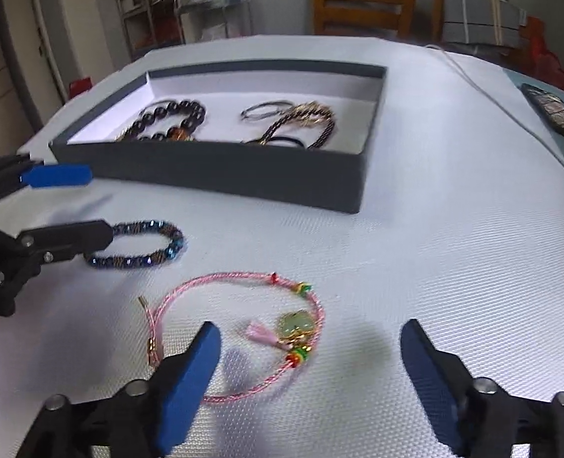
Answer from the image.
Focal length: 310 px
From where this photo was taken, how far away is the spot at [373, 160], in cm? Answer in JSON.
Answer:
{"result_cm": 21.2}
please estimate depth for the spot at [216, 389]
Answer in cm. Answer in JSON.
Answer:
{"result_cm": 11.5}
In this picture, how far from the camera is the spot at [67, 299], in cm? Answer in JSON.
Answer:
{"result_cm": 15.5}
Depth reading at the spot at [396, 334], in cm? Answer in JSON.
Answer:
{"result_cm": 12.4}
